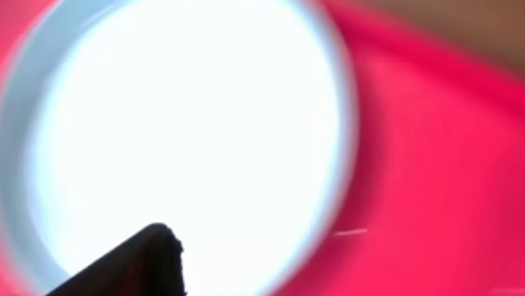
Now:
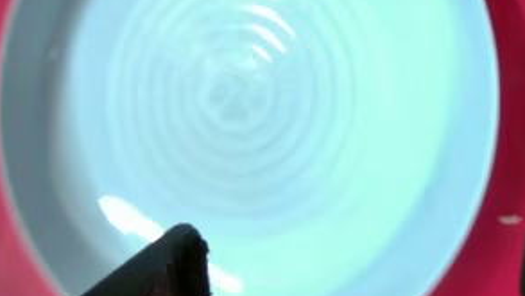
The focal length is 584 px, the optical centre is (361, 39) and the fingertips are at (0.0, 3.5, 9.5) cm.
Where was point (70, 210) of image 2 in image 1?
[34, 220]
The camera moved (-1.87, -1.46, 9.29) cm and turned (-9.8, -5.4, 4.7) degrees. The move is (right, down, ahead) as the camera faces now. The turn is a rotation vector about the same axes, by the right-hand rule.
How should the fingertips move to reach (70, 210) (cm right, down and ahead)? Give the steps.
Same point in image 1: (34, 220)
Lens distortion: small
Corrected for the turn = (34, 220) rotated by (9.8, 5.4, -4.7) degrees = (124, 131)
Parallax in y = 131 - 210 = -79 px
Pixels from centre = 131 - 39 = 92 px
Depth = (focal length × move down - pixels from centre × move ahead) / parallax = (584 × (-1.46) - 92 × 9.29) / (-79) = (-852.64 - 854.68) / (-79) = -1707.32 / (-79) = 21.6 cm
Right of the camera ≈ -10.9 cm
Down from the camera ≈ 6.4 cm
From the fingertips = (right, down, depth) - fingertips = (-10.9, 6.4, 21.6) - (0.0, 3.5, 9.5) = (-10.9, 2.9, 12.1) cm
Between the fingers? no
